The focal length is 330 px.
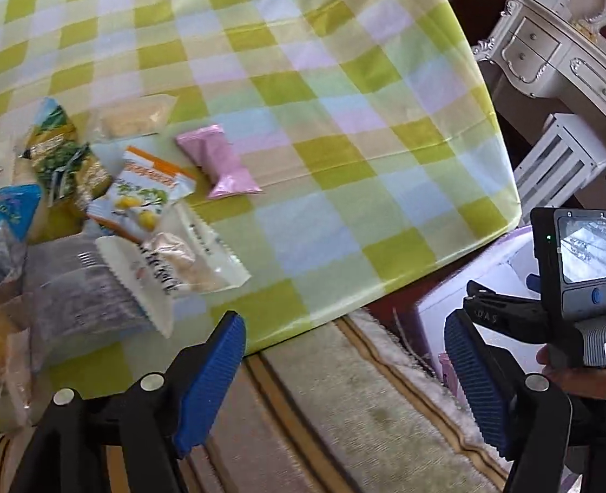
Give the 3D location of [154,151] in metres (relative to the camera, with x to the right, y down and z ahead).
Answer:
(-0.122, -0.074, 0.245)

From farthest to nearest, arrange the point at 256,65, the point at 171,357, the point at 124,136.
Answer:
the point at 256,65 > the point at 124,136 > the point at 171,357

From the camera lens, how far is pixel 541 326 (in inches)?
7.45

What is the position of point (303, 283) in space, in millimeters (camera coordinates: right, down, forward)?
(0, 24, 214)

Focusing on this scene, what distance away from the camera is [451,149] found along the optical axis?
325mm

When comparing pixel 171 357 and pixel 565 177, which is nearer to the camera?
pixel 171 357

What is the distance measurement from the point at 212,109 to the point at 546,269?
12.21 inches

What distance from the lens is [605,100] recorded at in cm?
76.5

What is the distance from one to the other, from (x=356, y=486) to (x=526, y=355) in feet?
1.190

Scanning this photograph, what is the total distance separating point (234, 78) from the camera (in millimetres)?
316

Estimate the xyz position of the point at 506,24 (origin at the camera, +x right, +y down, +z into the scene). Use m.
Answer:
(0.832, -0.945, 0.981)

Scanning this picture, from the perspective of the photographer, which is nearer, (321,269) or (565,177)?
(321,269)

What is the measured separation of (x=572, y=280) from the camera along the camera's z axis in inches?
7.00

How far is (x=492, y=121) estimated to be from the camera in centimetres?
30.3

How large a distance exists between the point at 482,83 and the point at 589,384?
322 mm

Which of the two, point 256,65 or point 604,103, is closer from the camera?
point 256,65

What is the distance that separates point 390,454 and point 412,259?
0.495 feet

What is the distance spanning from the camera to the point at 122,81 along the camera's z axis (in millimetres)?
285

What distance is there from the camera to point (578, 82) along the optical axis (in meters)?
0.839

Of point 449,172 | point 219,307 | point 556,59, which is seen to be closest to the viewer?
point 219,307

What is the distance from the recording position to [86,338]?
0.164 meters

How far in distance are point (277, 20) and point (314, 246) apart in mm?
335

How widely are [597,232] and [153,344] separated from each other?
0.323 m
